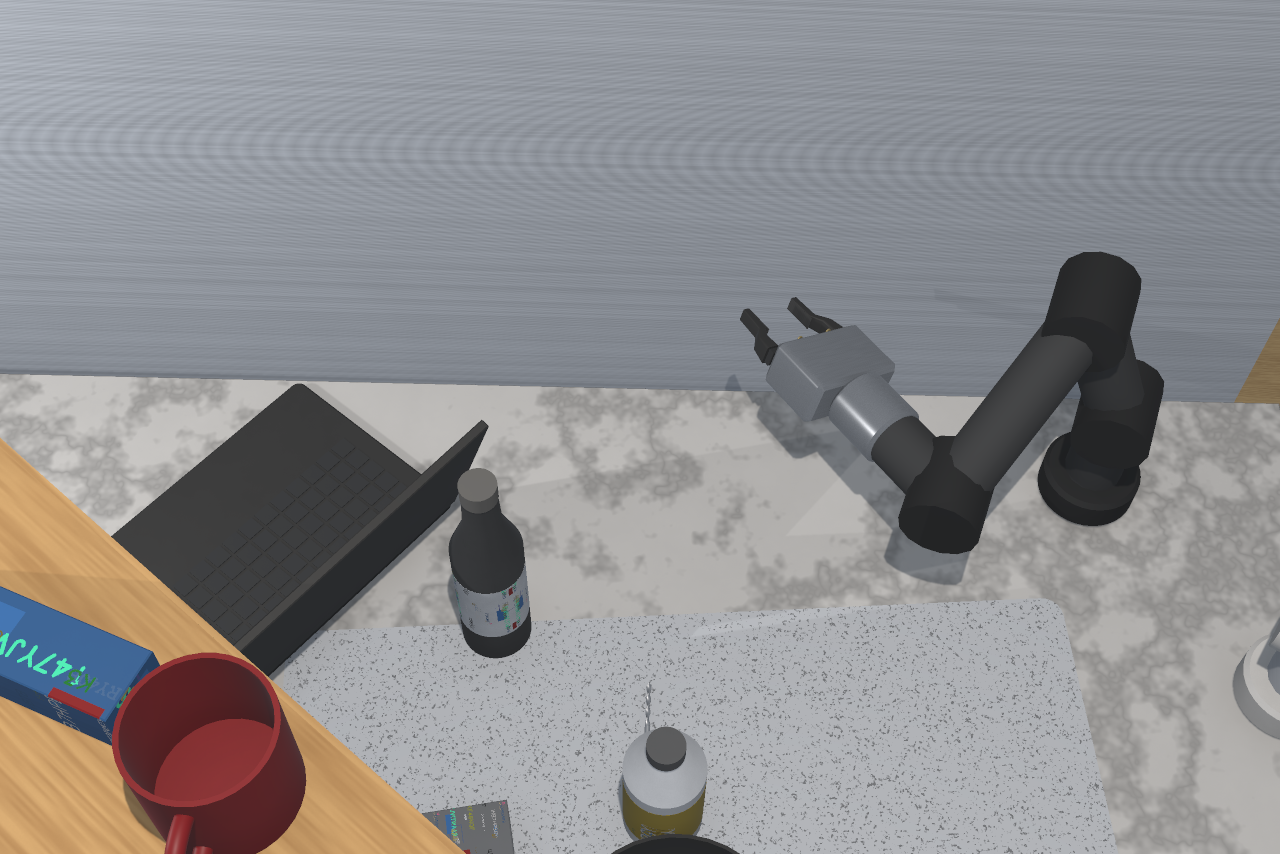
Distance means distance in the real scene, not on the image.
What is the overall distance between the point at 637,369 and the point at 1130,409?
52.5cm

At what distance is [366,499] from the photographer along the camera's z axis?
4.780 feet

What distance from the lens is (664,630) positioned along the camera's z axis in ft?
4.587

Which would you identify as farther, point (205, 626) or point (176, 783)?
point (205, 626)

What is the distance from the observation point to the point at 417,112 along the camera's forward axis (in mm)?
1372

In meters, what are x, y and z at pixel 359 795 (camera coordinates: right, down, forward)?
(-0.147, 0.193, 0.842)

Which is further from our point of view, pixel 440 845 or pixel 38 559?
pixel 38 559

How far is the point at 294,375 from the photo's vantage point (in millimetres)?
1691

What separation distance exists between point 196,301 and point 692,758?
717 millimetres

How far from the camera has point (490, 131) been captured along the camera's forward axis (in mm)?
1389

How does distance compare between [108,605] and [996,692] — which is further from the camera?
[996,692]

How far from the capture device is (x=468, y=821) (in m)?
1.251

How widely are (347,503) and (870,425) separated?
47.7 centimetres

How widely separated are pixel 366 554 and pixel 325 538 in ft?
0.490

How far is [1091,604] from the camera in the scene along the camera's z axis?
1417 mm

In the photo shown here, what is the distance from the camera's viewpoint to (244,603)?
1.396 m

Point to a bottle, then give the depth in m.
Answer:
(489, 570), 1.262 m

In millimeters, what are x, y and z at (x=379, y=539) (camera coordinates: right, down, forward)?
(-209, 90, 1292)
